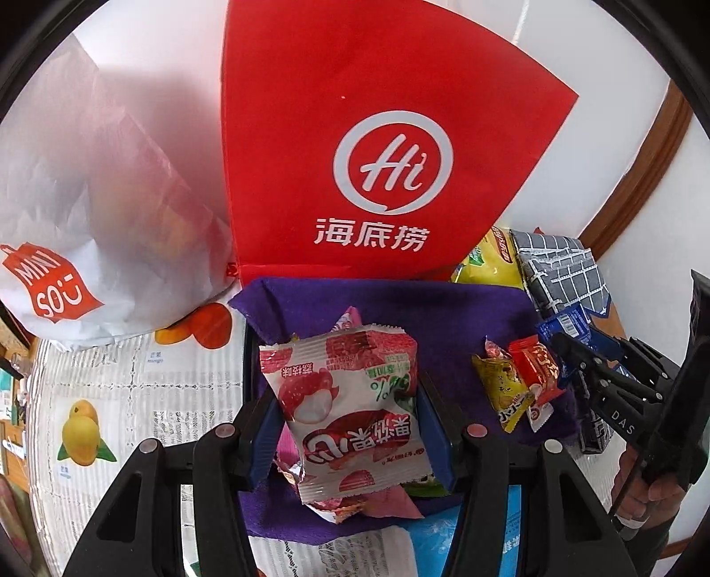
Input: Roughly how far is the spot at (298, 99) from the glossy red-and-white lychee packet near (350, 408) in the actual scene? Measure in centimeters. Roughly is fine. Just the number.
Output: 15
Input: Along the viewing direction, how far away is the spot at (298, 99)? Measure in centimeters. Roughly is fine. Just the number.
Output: 11
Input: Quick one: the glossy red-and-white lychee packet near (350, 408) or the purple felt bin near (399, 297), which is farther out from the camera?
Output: purple felt bin
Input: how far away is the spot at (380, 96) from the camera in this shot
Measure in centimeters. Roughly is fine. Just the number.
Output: 12
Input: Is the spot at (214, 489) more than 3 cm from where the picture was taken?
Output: Yes
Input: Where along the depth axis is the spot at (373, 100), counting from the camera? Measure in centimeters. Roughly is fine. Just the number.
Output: 12
